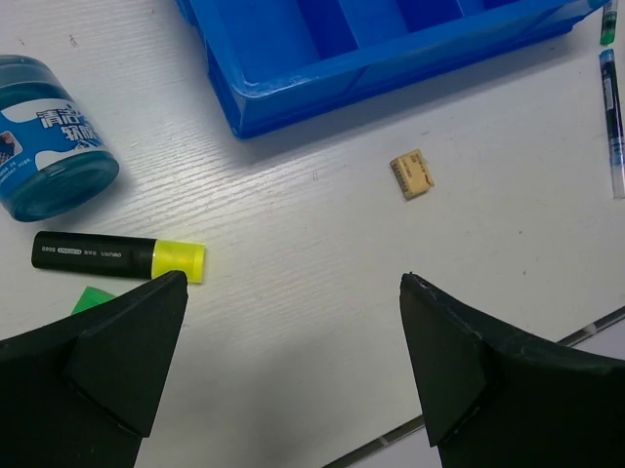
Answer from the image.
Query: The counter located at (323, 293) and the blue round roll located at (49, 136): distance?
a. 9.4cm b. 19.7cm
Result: b. 19.7cm
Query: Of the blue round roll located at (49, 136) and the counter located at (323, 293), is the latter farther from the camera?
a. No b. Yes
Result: b. Yes
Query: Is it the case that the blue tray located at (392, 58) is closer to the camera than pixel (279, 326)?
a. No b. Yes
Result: b. Yes
